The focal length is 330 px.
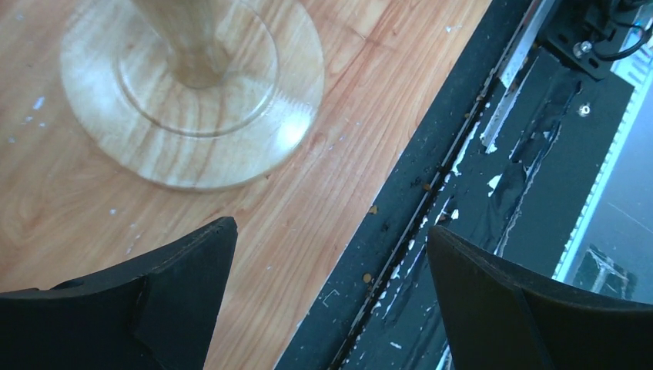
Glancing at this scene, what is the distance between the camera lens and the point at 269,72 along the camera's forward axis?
0.209m

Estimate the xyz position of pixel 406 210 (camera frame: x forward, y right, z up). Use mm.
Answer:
(254, 57, -17)

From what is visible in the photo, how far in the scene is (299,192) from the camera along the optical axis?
229mm

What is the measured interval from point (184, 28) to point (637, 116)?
37.2 centimetres

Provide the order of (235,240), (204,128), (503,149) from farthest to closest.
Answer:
(503,149), (204,128), (235,240)

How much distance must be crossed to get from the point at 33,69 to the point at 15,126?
0.036 m

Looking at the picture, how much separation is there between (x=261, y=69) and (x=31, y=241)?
0.170 meters

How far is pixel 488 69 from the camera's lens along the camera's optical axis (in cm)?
27.8

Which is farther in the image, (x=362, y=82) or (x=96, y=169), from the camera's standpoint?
(x=362, y=82)

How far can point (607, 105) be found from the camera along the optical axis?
0.288 metres

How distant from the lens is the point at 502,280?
84 mm

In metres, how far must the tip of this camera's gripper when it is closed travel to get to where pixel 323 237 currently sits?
0.082

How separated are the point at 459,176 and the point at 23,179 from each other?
11.36 inches

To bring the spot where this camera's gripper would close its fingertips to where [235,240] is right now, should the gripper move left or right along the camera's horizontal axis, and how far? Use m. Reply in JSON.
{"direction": "left", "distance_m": 0.044}

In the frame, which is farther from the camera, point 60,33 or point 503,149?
point 503,149

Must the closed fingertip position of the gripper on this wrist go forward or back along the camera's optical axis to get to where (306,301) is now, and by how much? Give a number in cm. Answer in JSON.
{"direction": "forward", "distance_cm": 7.3}

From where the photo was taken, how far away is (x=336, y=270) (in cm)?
24.6

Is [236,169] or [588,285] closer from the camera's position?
[236,169]

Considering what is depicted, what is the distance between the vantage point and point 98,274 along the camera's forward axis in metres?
0.084

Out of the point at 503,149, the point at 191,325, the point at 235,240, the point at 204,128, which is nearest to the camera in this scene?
the point at 191,325

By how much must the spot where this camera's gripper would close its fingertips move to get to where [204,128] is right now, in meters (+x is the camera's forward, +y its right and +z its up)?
(0.049, -0.076, 0.054)

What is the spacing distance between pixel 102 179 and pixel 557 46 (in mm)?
362

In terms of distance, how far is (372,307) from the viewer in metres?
0.236

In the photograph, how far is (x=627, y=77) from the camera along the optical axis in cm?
29.7

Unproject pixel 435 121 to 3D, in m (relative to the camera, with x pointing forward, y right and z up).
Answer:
(0.264, 0.082, 0.053)

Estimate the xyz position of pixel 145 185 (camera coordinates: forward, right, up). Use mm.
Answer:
(209, -118, 2)

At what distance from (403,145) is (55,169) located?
22.7 cm
